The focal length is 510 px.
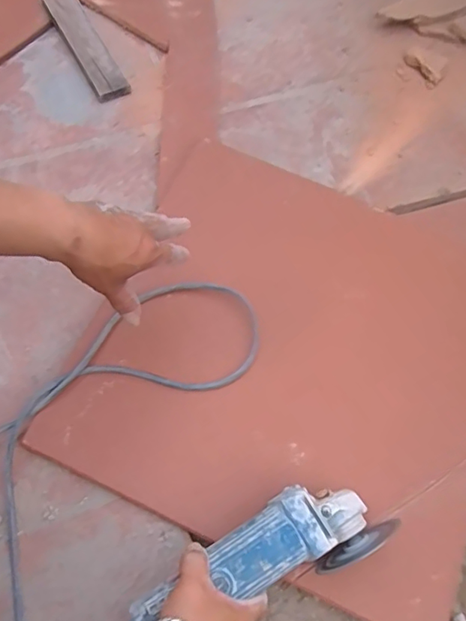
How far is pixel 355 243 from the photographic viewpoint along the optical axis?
0.73 metres

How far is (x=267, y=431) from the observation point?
598 mm

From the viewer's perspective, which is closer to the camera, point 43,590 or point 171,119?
point 43,590

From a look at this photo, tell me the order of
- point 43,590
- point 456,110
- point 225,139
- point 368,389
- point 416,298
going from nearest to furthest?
point 43,590
point 368,389
point 416,298
point 225,139
point 456,110

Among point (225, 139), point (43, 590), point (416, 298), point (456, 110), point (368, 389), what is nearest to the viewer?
point (43, 590)

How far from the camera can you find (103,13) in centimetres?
89.6

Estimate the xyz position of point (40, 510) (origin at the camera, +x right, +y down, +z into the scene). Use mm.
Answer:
(-216, 225, 546)

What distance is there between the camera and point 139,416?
58.8cm

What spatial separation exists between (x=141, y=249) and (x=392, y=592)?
44.8 cm

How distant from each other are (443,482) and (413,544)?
0.08 metres

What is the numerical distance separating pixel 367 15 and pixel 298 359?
27.59 inches

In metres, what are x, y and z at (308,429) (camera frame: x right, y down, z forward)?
(0.086, 0.140, 0.603)

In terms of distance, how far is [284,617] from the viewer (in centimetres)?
56.2

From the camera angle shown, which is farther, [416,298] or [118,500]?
[416,298]

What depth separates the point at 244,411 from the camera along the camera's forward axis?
0.60m

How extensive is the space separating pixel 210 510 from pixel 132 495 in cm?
8.9

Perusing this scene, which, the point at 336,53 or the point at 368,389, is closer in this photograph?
the point at 368,389

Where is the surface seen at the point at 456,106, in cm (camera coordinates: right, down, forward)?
(36.4, -33.4, 89.9)

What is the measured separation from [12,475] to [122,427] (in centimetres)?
13.5

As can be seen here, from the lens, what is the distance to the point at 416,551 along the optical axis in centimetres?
56.9

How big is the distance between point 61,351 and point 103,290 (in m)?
0.20

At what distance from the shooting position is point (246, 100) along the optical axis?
845 millimetres

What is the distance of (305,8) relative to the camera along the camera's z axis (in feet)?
3.19
